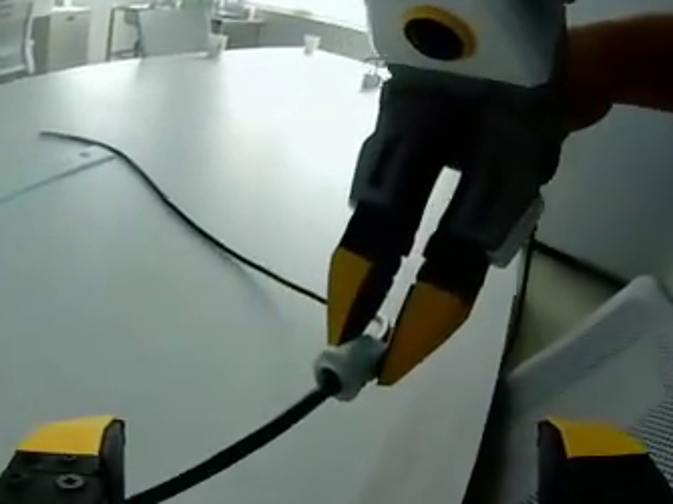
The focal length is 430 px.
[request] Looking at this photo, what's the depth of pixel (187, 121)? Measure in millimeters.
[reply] Approx. 733 mm.
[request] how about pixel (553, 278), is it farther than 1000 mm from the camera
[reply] Yes.
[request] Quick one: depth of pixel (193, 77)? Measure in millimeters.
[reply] Approx. 1034 mm.
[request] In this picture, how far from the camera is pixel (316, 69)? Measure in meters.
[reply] Approx. 1.49 m.
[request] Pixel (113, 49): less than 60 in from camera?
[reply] No.
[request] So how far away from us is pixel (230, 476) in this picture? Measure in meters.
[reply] Approx. 0.24 m.
